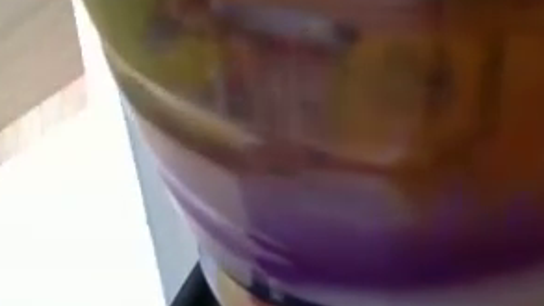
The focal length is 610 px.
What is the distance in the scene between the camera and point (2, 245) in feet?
1.07

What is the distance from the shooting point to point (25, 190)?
34.0cm

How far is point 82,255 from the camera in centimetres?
29.3

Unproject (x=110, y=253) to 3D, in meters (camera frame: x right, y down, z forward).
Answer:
(-0.070, 0.045, 0.284)

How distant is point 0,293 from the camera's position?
311 millimetres

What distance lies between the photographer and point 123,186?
305mm

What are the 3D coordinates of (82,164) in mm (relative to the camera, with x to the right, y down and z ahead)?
(-92, 6, 325)

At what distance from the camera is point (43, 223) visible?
0.32 meters

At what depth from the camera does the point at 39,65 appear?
120.4cm

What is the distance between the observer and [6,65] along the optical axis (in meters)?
1.19

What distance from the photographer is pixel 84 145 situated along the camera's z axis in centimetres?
33.1
